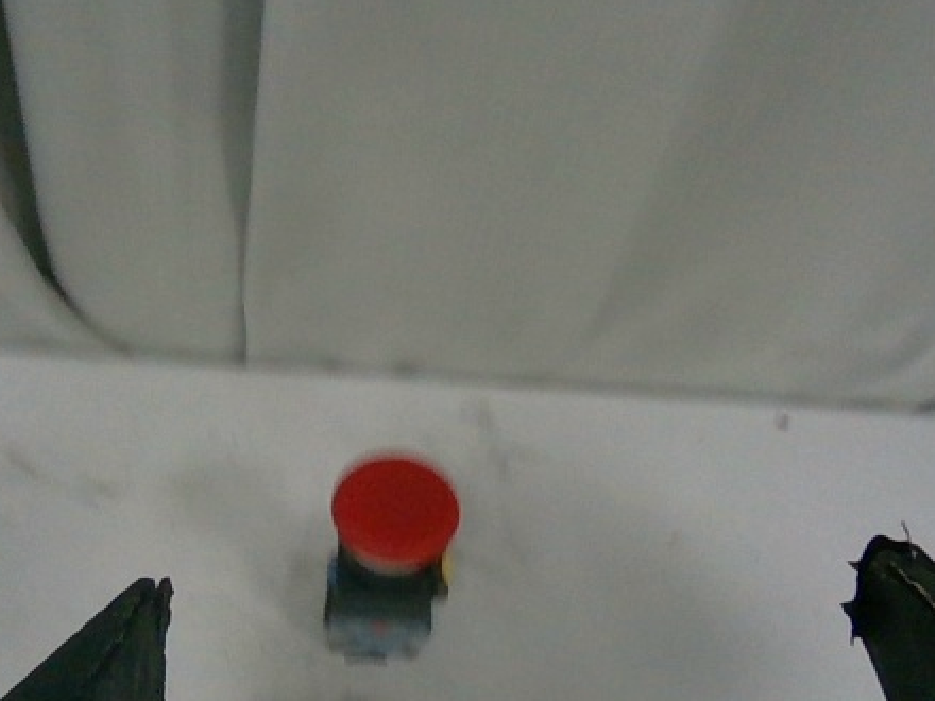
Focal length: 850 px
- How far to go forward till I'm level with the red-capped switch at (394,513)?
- Approx. 123 millimeters.
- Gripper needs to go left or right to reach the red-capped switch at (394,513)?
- My answer: left.
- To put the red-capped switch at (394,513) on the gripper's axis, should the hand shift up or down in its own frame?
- It's down.
